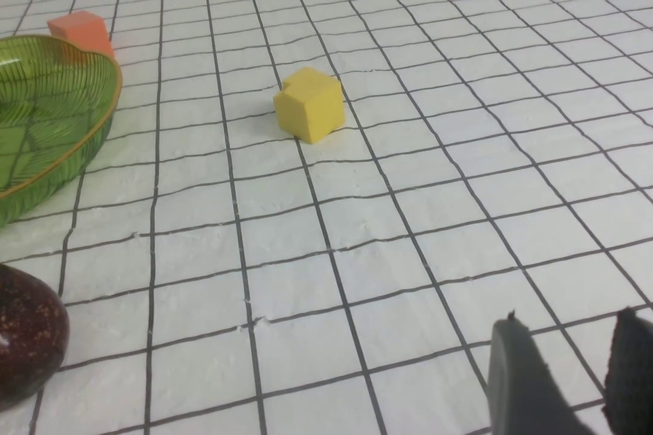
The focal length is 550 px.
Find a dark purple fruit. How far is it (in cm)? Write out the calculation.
Pixel: (11, 312)
Edge pixels: (12, 267), (12, 405)
Size in the image = 405 − 267 = 138 px
Real size ≈ 5.9 cm
Distance = focal length × real size ÷ size in the image = 550 × 5.9 ÷ 138 = 23.5 cm
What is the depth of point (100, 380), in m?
0.258
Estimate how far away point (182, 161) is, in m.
0.383
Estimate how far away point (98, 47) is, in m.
0.476
